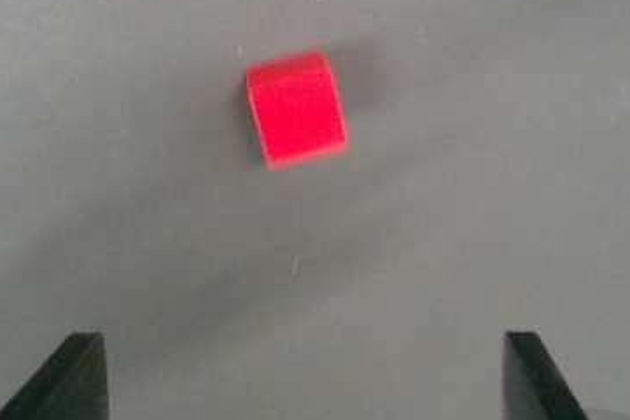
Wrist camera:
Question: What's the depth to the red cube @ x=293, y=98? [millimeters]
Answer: 279

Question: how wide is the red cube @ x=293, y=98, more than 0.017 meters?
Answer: yes

